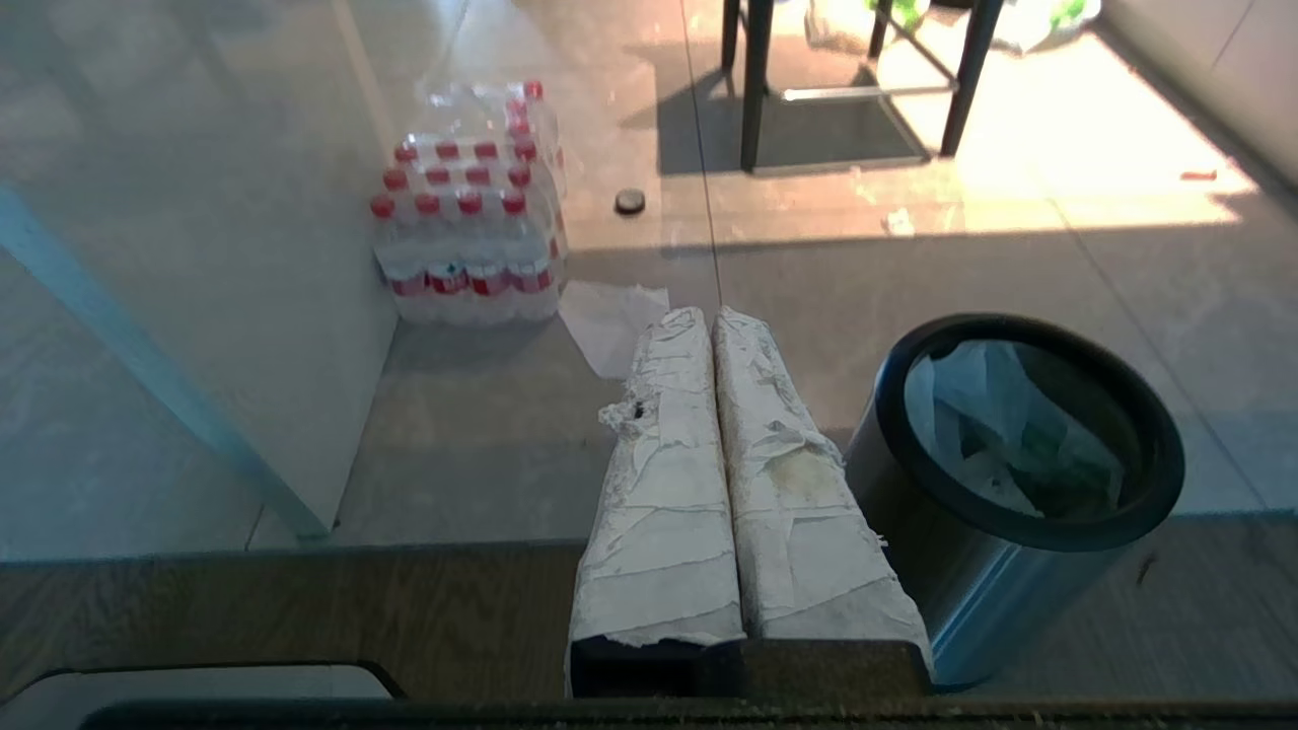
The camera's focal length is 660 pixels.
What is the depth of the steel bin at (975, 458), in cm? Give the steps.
True size ≈ 21.6 cm
Endpoints: (888, 356), (1085, 587)
Size in pixels = √((1085 − 888)² + (587 − 356)²) = 304 px
Distance from the camera = focal length × true size / size in pixels = 660 × 21.6 / 304 = 46.9 cm
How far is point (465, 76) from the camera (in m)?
1.588
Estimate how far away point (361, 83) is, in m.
0.945
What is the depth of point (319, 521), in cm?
78.6
